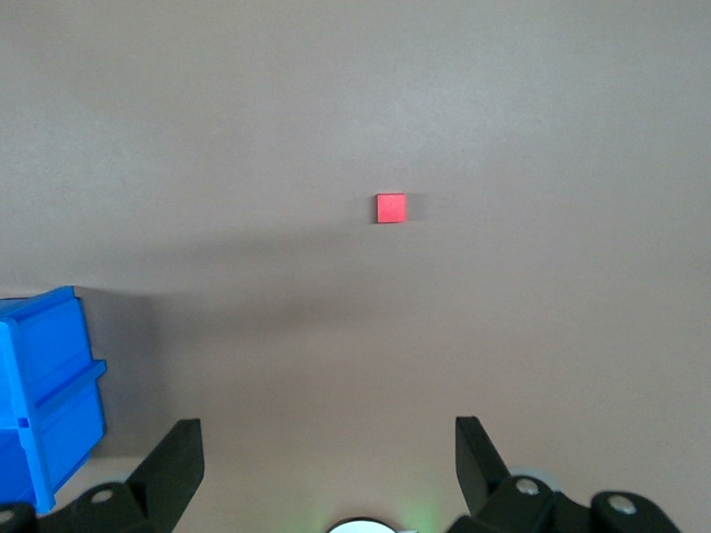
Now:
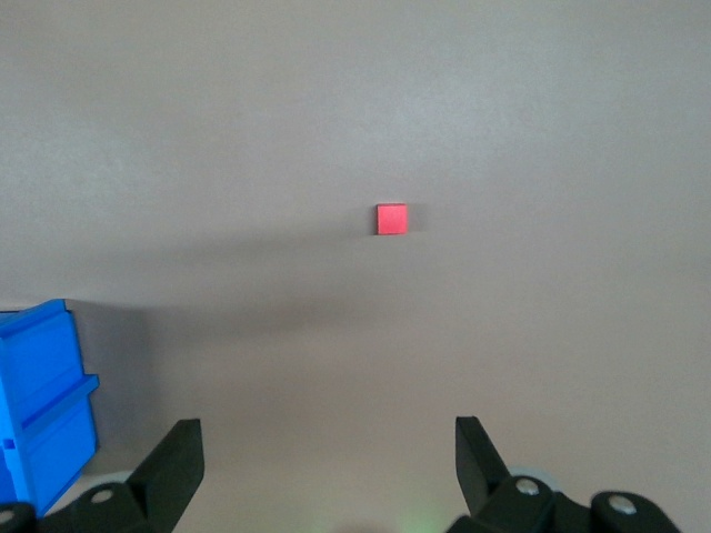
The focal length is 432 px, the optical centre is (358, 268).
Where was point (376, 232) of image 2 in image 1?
[375, 221]
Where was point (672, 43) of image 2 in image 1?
[662, 38]
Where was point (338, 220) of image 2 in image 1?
[339, 209]
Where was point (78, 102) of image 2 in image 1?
[87, 94]
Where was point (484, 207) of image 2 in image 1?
[481, 196]
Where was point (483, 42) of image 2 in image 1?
[480, 36]
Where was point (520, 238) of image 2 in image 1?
[515, 227]
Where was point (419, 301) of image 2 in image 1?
[417, 288]
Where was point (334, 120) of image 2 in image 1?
[335, 112]
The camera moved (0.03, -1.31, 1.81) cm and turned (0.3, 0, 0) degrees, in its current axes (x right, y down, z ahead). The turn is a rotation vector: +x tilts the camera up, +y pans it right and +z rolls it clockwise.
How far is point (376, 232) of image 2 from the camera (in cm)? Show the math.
In image 1: (375, 221)
Lens distortion: small
Corrected for the turn = (375, 221) rotated by (-0.3, 0, 0) degrees = (375, 223)
Disparity in y = 223 - 232 = -9 px, too small to triangulate
Depth by eye ≈ 56.6 cm
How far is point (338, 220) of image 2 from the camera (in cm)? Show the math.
In image 1: (339, 209)
Lens distortion: small
Corrected for the turn = (339, 209) rotated by (-0.3, 0, 0) degrees = (339, 211)
Disparity in y = 211 - 220 = -9 px, too small to triangulate
Depth by eye ≈ 56.3 cm
